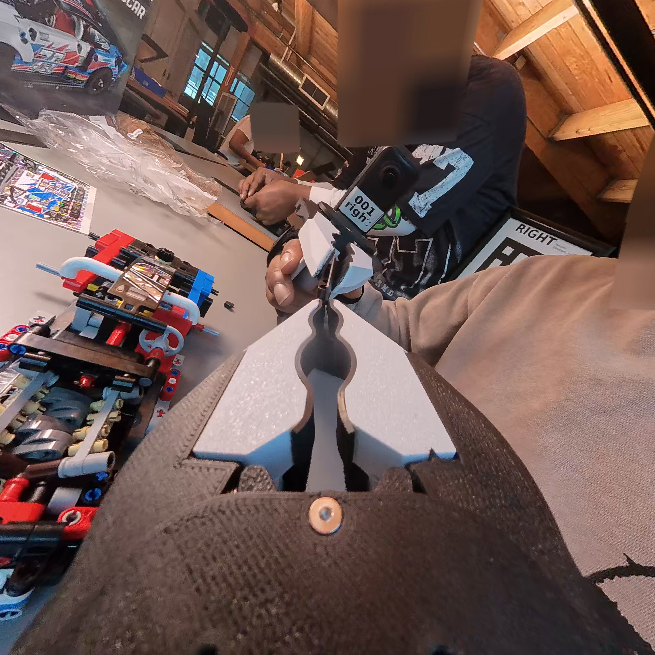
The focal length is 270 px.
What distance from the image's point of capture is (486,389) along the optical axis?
28.2cm

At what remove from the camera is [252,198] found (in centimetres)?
71.5

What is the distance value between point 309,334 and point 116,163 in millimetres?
492

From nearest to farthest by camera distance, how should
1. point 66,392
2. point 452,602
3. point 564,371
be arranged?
point 452,602 < point 66,392 < point 564,371

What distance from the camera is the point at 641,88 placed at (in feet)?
7.17

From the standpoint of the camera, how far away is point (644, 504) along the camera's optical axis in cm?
17.0

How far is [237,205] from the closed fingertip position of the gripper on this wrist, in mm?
721

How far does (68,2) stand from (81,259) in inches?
19.29

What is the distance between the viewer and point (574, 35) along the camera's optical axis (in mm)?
2595

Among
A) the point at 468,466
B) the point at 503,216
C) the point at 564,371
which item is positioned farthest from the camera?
the point at 503,216

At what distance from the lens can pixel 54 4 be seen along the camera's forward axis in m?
0.36

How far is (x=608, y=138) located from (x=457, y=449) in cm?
517.2

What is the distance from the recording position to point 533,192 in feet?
13.11

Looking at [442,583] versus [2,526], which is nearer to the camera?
[442,583]

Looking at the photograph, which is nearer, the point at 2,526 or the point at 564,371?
the point at 2,526

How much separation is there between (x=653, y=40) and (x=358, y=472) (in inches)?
141.11

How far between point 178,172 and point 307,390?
0.53m

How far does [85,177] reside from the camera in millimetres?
396

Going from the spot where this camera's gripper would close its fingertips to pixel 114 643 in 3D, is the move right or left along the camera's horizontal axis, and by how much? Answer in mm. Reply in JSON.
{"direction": "left", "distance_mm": 29}

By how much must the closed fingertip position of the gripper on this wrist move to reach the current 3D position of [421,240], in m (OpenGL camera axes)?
(0.269, 0.235, -0.637)

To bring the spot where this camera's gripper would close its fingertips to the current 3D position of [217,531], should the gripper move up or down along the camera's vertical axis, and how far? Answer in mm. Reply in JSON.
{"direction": "down", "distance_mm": 50}

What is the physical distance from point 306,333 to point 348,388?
0.104 ft

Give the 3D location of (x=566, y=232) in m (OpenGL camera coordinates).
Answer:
(0.546, 0.216, -0.627)

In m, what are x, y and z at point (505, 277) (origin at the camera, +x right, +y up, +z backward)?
(0.227, 0.064, -0.351)

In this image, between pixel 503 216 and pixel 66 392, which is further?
pixel 503 216

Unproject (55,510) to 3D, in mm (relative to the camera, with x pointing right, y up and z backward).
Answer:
(-101, -68, -102)

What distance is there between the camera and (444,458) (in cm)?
6.4
